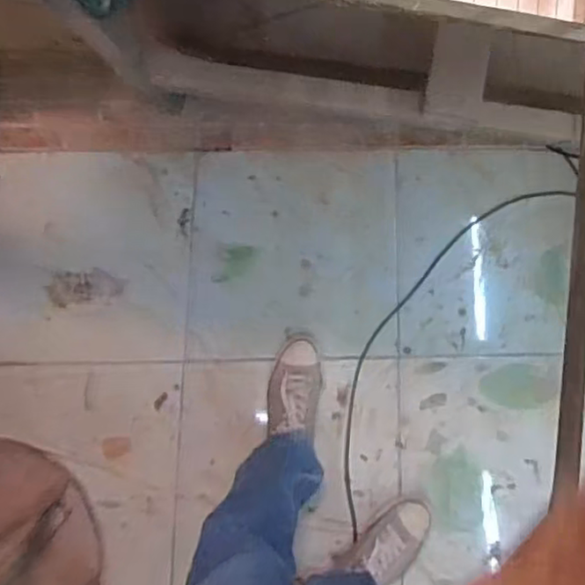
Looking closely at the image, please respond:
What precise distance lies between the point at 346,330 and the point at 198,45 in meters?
0.623

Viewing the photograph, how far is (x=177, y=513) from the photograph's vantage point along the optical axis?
4.084 feet

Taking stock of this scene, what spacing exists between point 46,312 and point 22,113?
15.73 inches

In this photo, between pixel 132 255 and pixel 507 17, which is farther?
pixel 132 255

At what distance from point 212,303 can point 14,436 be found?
0.403m

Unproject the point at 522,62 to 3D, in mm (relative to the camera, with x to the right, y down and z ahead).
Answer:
(383, -378, 915)

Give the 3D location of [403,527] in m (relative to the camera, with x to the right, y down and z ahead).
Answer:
(0.200, 0.374, 1.144)

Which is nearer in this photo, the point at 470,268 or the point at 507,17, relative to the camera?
the point at 507,17

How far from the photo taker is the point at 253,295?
121.4 centimetres

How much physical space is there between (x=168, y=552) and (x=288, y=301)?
1.502 ft

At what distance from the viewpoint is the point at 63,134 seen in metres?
1.268

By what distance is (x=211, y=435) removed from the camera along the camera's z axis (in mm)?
1241

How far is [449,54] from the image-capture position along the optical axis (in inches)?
36.16

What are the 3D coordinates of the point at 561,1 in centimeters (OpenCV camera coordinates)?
(22.5, -24.0, 44.2)

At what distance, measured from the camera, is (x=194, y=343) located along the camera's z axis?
1242mm

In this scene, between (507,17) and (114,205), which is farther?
(114,205)

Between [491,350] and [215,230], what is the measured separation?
572 mm

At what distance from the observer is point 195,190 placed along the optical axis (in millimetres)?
1233

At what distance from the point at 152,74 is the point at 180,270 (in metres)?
0.385

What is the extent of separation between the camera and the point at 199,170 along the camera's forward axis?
1225mm

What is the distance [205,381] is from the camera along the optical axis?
1.243 m
